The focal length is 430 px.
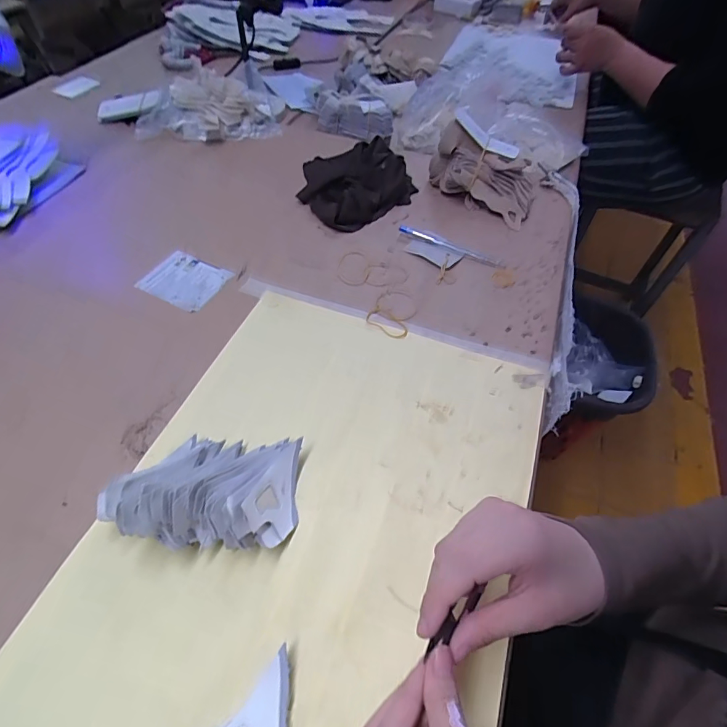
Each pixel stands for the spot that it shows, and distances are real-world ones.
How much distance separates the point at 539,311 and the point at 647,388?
583 millimetres

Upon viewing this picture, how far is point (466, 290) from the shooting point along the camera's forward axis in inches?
19.59

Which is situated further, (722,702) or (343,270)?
(343,270)

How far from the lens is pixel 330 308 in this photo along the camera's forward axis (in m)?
0.478

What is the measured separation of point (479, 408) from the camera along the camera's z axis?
0.406 meters

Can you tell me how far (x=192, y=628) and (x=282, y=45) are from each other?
1.221 meters

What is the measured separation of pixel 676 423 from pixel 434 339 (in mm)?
1160

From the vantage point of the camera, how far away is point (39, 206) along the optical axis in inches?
22.48

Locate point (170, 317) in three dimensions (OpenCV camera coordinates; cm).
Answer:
(-20.8, -5.0, 46.9)

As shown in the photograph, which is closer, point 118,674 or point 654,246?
point 118,674

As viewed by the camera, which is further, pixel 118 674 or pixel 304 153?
pixel 304 153

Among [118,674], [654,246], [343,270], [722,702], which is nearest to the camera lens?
[118,674]

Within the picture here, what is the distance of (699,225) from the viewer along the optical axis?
1.089m

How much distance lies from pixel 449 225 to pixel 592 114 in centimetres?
72.3

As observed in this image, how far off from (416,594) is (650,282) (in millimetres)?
1540

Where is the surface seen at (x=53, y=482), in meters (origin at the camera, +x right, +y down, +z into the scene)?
(-0.251, 0.097, 0.352)

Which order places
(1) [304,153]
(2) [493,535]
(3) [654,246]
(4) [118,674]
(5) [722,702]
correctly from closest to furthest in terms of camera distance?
(2) [493,535] → (4) [118,674] → (5) [722,702] → (1) [304,153] → (3) [654,246]

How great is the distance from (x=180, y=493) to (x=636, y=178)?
1.129m

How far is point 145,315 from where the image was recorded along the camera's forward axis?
0.468 meters

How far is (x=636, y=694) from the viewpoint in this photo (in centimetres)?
34.7

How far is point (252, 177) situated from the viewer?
24.86 inches

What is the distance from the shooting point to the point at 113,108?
0.721 metres

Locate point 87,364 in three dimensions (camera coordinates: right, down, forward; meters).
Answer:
(-0.271, 0.001, 0.427)
